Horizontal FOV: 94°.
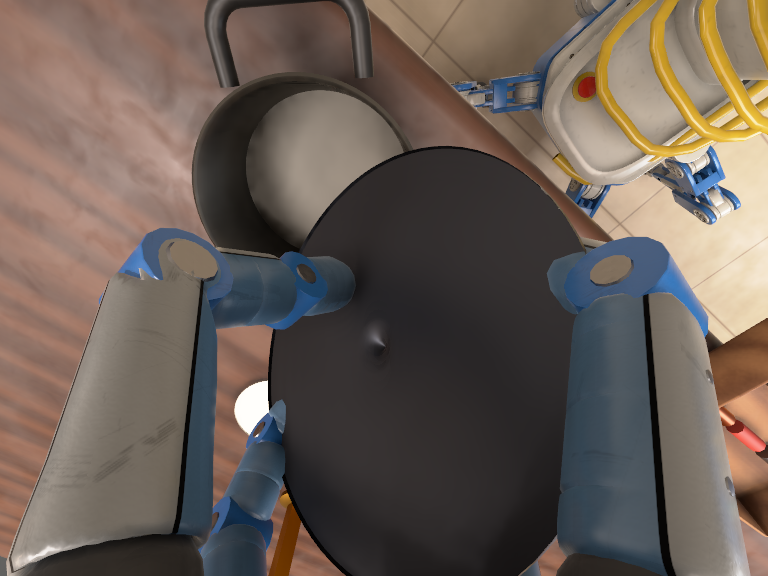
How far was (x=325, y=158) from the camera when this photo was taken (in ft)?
0.789

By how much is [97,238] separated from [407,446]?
31.1 centimetres

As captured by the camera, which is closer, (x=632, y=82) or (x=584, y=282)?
(x=584, y=282)

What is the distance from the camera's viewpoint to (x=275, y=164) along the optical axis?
0.244 m

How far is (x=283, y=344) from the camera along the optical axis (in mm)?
151

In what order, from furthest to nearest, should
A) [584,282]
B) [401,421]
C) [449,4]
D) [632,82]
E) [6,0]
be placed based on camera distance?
[449,4], [632,82], [6,0], [401,421], [584,282]

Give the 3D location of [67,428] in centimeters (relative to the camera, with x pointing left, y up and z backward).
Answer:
(3.9, -1.7, -4.5)

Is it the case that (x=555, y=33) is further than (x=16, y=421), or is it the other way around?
(x=555, y=33)

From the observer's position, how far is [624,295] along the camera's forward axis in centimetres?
5.9

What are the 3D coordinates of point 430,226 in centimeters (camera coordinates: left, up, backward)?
(-1.4, 1.8, -10.6)

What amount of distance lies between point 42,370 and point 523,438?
474 mm

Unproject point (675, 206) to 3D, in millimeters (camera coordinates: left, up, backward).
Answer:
(-821, 230, -1011)

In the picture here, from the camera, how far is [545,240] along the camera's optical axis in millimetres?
81

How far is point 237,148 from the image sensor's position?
22.6cm

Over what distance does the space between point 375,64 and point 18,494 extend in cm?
69.2

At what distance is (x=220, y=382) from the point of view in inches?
14.10

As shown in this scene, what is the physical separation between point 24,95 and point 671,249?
1.382 meters

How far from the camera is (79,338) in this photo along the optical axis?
0.338 metres

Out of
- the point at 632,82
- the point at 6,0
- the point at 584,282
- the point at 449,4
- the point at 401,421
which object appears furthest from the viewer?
the point at 449,4

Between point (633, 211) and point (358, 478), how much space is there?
3.931 feet

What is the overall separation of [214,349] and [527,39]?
103.9 cm

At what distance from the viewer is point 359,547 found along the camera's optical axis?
10.0cm

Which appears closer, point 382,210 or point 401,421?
point 401,421
